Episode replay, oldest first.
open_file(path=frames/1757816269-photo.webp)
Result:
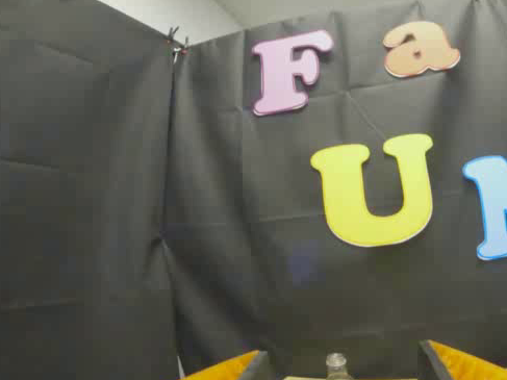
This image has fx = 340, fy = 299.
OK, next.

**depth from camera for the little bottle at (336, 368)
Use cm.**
55.4 cm

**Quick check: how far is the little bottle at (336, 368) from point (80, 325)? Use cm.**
69.1 cm

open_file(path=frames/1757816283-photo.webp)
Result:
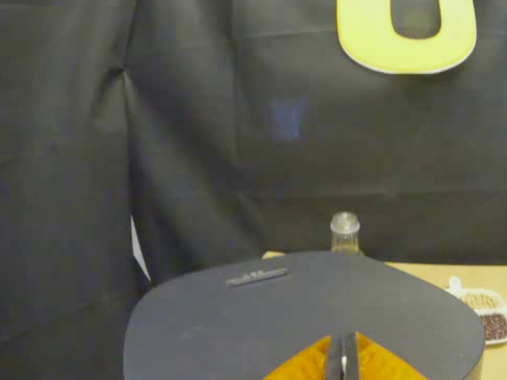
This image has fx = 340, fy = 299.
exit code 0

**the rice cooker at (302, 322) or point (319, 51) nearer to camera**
the rice cooker at (302, 322)

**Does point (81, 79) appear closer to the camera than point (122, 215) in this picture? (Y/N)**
Y

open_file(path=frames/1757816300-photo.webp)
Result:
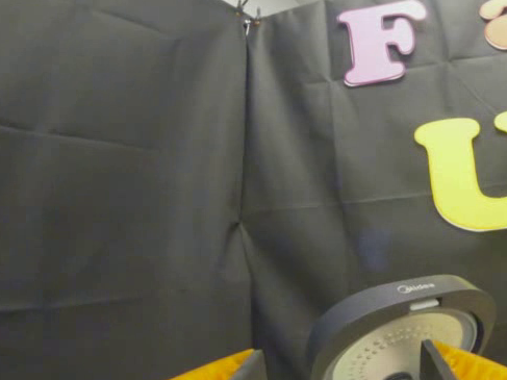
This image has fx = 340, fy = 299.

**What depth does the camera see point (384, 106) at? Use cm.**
84.1 cm

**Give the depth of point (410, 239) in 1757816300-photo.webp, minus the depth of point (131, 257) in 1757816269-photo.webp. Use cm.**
-28.4 cm

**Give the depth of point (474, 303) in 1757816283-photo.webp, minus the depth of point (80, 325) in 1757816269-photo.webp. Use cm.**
-36.0 cm

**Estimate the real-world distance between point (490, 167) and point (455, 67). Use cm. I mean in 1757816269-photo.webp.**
38.9 cm

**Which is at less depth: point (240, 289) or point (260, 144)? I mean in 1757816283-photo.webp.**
point (240, 289)

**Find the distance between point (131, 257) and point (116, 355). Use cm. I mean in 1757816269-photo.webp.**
36.3 cm

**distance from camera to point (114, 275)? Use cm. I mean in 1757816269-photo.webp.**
94.0 cm

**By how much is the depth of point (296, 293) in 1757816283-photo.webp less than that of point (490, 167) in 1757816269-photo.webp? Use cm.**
49.6 cm

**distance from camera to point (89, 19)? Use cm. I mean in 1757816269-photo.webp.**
100.9 cm

